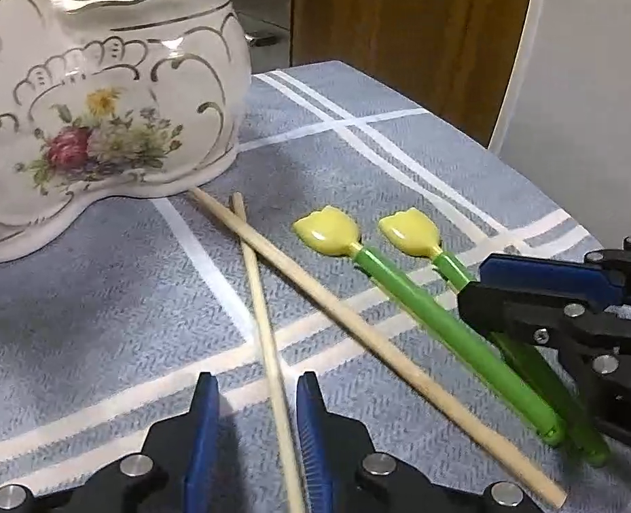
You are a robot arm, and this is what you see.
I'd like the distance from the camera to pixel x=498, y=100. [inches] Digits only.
15.3
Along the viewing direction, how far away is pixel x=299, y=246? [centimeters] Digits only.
17.2
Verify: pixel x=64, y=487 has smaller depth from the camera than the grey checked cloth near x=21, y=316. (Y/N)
Y
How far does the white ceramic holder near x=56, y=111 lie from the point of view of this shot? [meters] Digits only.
0.126
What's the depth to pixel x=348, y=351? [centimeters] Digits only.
14.0
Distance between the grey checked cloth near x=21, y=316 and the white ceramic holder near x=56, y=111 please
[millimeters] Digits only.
81
